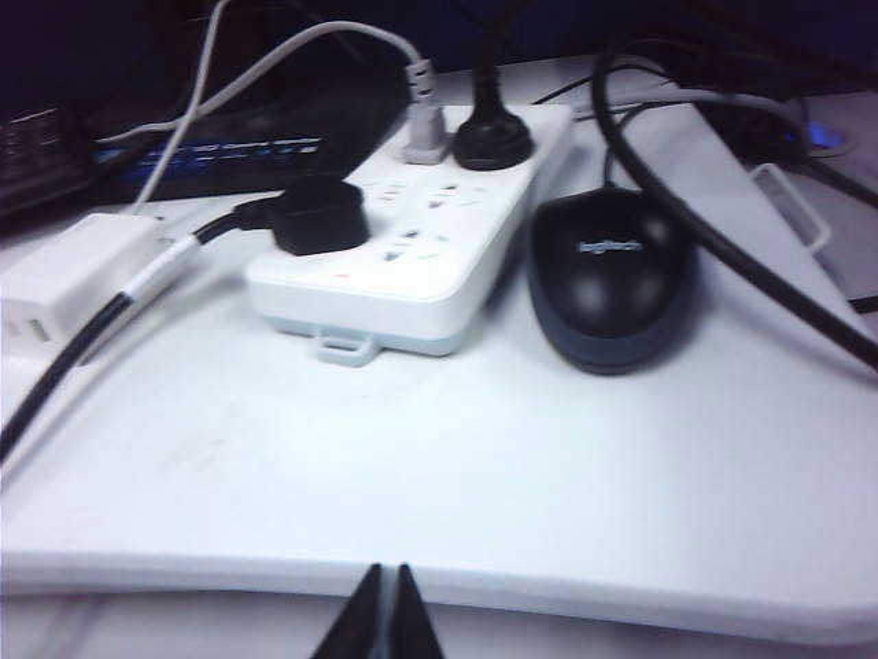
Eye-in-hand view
The straight-line distance between the gripper tips and the white power strip at (413, 247) is 153 mm.
